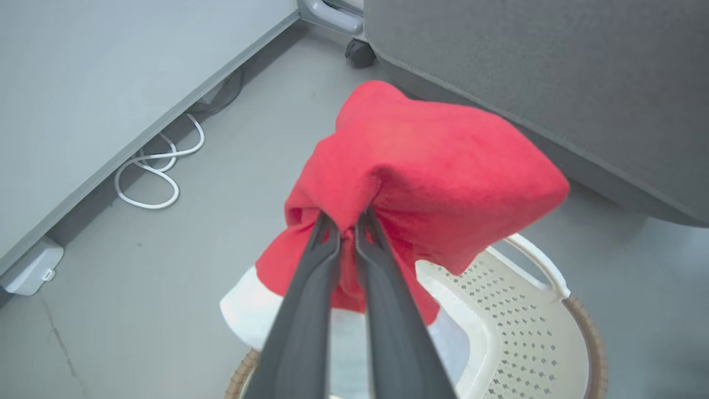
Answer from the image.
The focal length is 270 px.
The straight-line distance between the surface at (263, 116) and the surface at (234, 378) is 18.1in.
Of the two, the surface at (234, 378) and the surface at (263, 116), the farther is the surface at (263, 116).
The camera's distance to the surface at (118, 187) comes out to 19.8in.
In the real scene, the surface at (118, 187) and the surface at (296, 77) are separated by 16.3in, point to point.
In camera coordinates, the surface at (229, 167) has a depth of 19.9in.
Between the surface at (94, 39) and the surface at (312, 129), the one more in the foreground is the surface at (94, 39).
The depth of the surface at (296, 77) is 23.3in.
